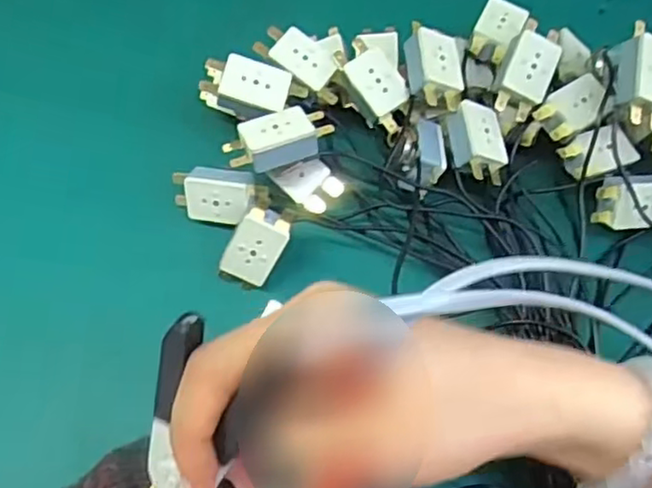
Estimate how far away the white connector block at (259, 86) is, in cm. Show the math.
Edges: (204, 63), (304, 98)
Real size ~ 6.2 cm
Apparent size = sqrt((304 - 204)**2 + (98 - 63)**2) = 106 px
Focal length ~ 680 px
Distance from the camera = focal length * real size / apparent size = 680 * 6.2 / 106 = 39.8 cm
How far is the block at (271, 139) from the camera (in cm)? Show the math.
Edges: (229, 162), (335, 127)
Real size ~ 6.2 cm
Apparent size = sqrt((335 - 229)**2 + (162 - 127)**2) = 112 px
Distance from the camera = focal length * real size / apparent size = 680 * 6.2 / 112 = 37.6 cm
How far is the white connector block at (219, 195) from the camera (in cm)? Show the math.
Edges: (174, 183), (256, 192)
Real size ~ 4.9 cm
Apparent size = sqrt((256 - 174)**2 + (192 - 183)**2) = 82 px
Distance from the camera = focal length * real size / apparent size = 680 * 4.9 / 82 = 40.6 cm
